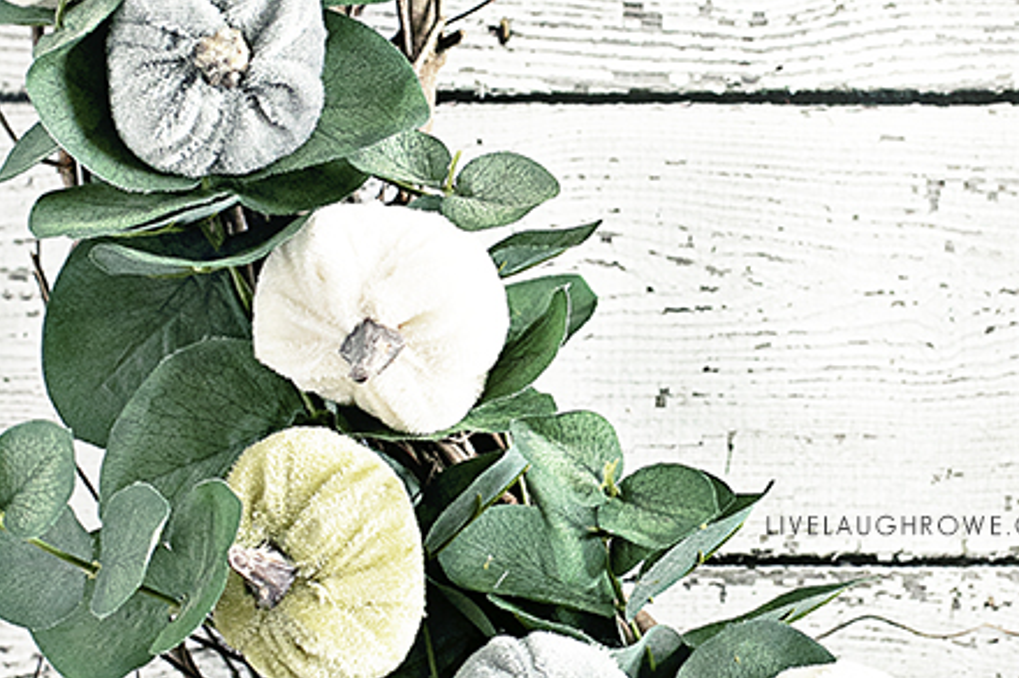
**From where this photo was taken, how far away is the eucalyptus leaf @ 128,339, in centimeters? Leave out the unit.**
69.8

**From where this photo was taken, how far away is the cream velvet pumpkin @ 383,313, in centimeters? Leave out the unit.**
65.3

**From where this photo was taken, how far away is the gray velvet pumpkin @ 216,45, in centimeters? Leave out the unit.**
63.1

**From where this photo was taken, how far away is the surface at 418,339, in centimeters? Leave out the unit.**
65.4

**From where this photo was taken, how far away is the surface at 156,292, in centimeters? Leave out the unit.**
70.1

